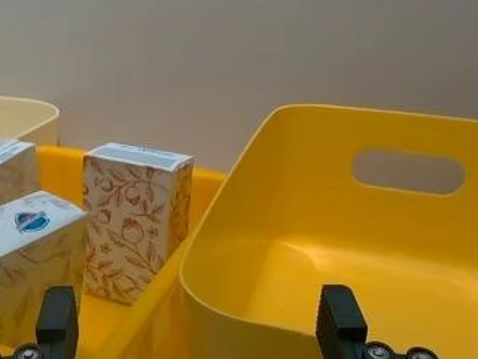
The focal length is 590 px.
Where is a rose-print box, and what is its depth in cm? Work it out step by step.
Pixel: (136, 191)
Edges: (127, 303), (139, 148)
Span in the image = √((139 - 127)² + (303 - 148)²) = 155 px
True span ≈ 10.3 cm
Depth = focal length · true span / span in the image = 590 · 10.3 / 155 = 39.2 cm
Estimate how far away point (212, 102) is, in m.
0.517
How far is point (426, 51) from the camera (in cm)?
43.6
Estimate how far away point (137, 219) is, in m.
0.369
